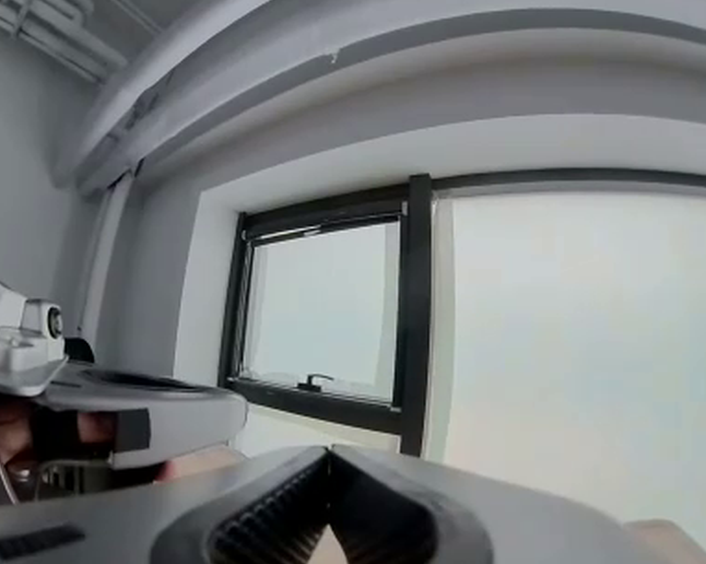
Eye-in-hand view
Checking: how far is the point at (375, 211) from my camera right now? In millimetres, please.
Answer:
1109mm
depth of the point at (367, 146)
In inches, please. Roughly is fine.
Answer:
35in
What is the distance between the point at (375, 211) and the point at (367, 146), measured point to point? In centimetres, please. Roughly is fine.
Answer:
28cm
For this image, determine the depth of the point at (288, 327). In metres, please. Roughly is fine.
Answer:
1.24m
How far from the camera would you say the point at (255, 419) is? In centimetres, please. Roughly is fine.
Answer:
117cm
